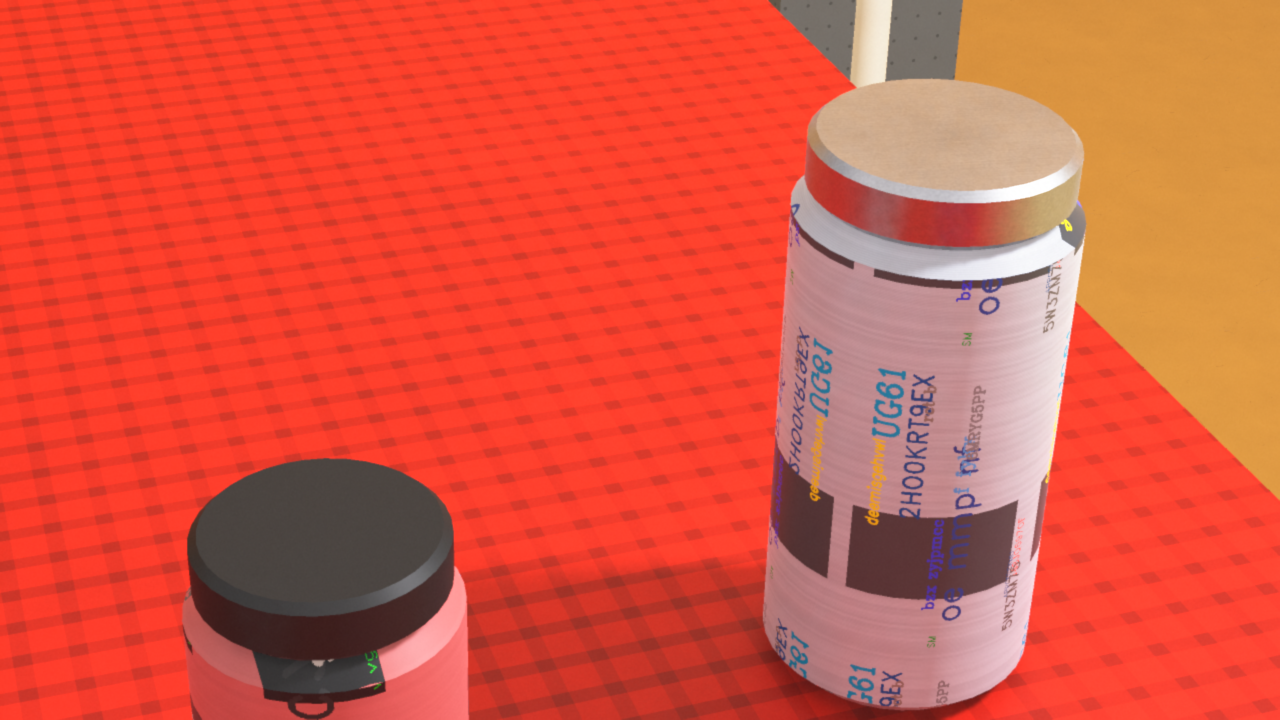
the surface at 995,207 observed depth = 49.1 cm
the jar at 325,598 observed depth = 44.7 cm
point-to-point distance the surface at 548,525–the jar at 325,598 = 19.1 cm
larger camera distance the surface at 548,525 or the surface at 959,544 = the surface at 548,525
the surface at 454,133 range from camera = 85.3 cm
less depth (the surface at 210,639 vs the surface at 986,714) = the surface at 210,639
